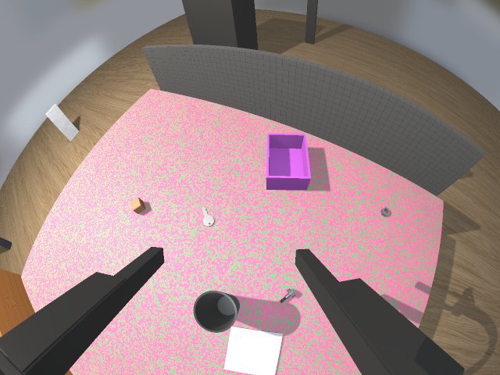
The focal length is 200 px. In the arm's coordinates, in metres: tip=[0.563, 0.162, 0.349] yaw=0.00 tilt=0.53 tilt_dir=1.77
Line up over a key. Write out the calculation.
Key: at (207, 218)
Where the gripper would land: (254, 275)
Error right in the image ≈ -0.100 m
Error up in the image ≈ 0.124 m
Image right, in the arm's axes = (cos(yaw), sin(yaw)) = (cos(0.00), sin(0.00)) = (1.000, 0.000)
Image up, in the arm's axes = (-sin(yaw), cos(yaw)) = (0.000, 1.000)
Move = error right × image right + error up × image up = -0.100 × (1.000, 0.000) + 0.124 × (0.000, 1.000) = (-0.100, 0.124) m
New position = tip + move = (0.563, 0.162) + (-0.100, 0.124) = (0.463, 0.286) m
Length of the move = √((-0.100)² + 0.124²) = 0.159 m
Lined up to begin with (within 0.02 m)? 0.159 ≥ 0.02, so no
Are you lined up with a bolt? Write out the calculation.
Bolt: at (287, 295)
Where the gripper would land: (254, 275)
Error right in the image ≈ 0.063 m
Error up in the image ≈ -0.042 m
Image right, in the arm's axes = (cos(yaw), sin(yaw)) = (cos(0.00), sin(0.00)) = (1.000, 0.000)
Image up, in the arm's axes = (-sin(yaw), cos(yaw)) = (0.000, 1.000)
Move = error right × image right + error up × image up = 0.063 × (1.000, 0.000) + (-0.042) × (0.000, 1.000) = (0.063, -0.042) m
New position = tip + move = (0.563, 0.162) + (0.063, -0.042) = (0.626, 0.120) m
Length of the move = √(0.063² + (-0.042)²) = 0.076 m
Lined up (within 0.02 m)? 0.076 ≥ 0.02, so no
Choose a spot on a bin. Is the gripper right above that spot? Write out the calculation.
Bin: at (287, 162)
Where the gripper would land: (254, 275)
Error right in the image ≈ 0.087 m
Error up in the image ≈ 0.259 m
Image right, in the arm's axes = (cos(yaw), sin(yaw)) = (cos(0.00), sin(0.00)) = (1.000, 0.000)
Image up, in the arm's axes = (-sin(yaw), cos(yaw)) = (0.000, 1.000)
Move = error right × image right + error up × image up = 0.087 × (1.000, 0.000) + 0.259 × (0.000, 1.000) = (0.087, 0.259) m
New position = tip + move = (0.563, 0.162) + (0.087, 0.259) = (0.650, 0.421) m
Length of the move = √(0.087² + 0.259²) = 0.273 m
Lined up (within 0.02 m)? 0.273 ≥ 0.02, so no
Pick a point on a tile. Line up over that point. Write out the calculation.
Tile: at (253, 351)
Where the gripper would land: (254, 275)
Error right in the image ≈ -0.003 m
Error up in the image ≈ -0.156 m
Image right, in the arm's axes = (cos(yaw), sin(yaw)) = (cos(0.00), sin(0.00)) = (1.000, 0.000)
Image up, in the arm's axes = (-sin(yaw), cos(yaw)) = (0.000, 1.000)
Move = error right × image right + error up × image up = -0.003 × (1.000, 0.000) + (-0.156) × (0.000, 1.000) = (-0.003, -0.156) m
New position = tip + move = (0.563, 0.162) + (-0.003, -0.156) = (0.560, 0.006) m
Length of the move = √((-0.003)² + (-0.156)²) = 0.156 m
Lined up to begin with (within 0.02 m)? 0.156 ≥ 0.02, so no
